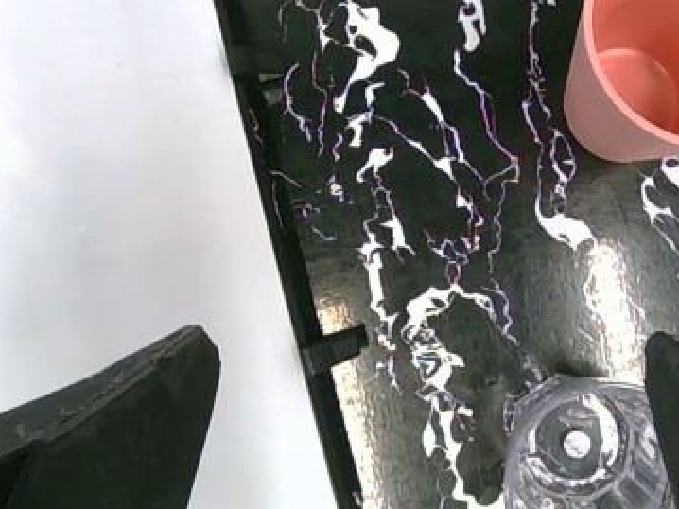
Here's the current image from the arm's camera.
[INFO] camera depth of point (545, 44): 37 centimeters
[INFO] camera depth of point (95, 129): 31 centimeters
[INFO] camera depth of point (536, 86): 37 centimeters
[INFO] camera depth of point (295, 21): 39 centimeters
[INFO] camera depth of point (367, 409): 38 centimeters
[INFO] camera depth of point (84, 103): 31 centimeters
